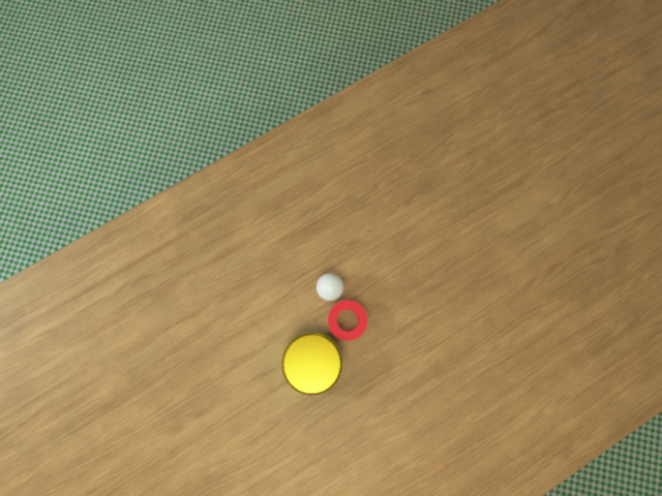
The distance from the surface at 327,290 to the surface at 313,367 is 11 cm.
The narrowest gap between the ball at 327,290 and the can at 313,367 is 5 cm.
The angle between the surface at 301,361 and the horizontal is 0°.
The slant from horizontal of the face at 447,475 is 0°.
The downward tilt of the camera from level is 80°.
